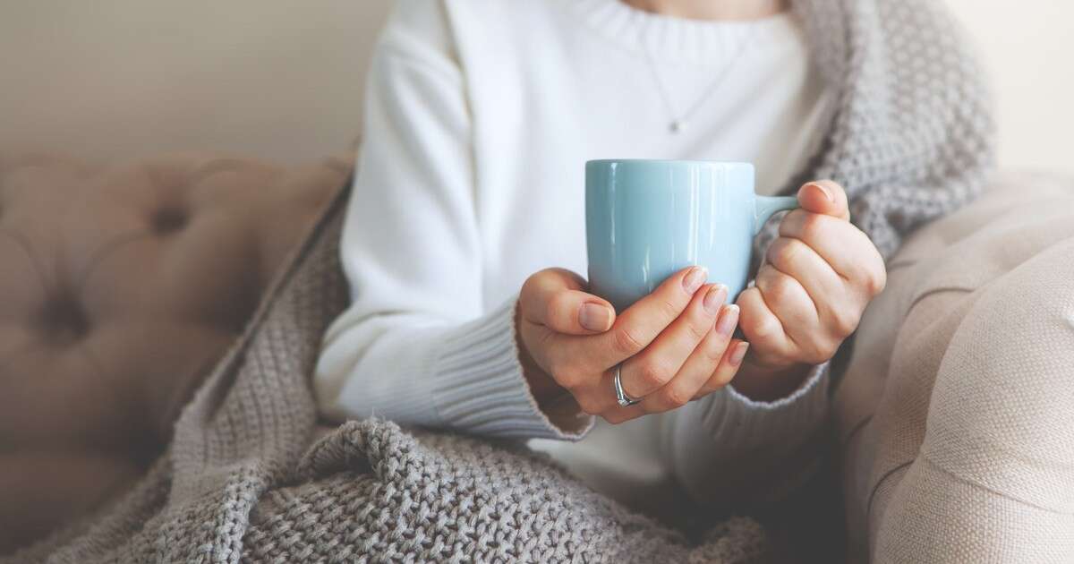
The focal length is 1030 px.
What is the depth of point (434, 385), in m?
0.667
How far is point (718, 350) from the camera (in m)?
0.534
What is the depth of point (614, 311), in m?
0.528
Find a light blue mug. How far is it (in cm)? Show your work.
Pixel: (669, 224)
Opposite edges: (585, 236), (796, 204)
Size in pixels = sqrt((796 - 585)**2 + (236 - 204)**2) = 213 px
True size ~ 10.8 cm
Distance from the camera = focal length * true size / size in pixels = 1030 * 10.8 / 213 = 52.2 cm
